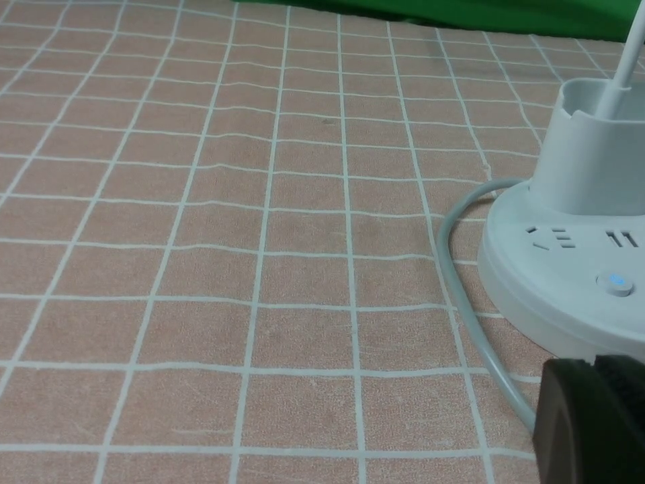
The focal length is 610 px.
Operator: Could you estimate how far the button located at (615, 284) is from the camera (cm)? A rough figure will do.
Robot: 28
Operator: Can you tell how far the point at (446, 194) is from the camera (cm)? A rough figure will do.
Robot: 39
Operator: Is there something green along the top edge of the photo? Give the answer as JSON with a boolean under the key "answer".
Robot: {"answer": true}
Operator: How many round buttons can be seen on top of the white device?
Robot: One button
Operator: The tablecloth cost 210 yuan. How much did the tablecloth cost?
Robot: 210 yuan
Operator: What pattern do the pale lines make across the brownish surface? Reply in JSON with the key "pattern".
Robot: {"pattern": "grid"}
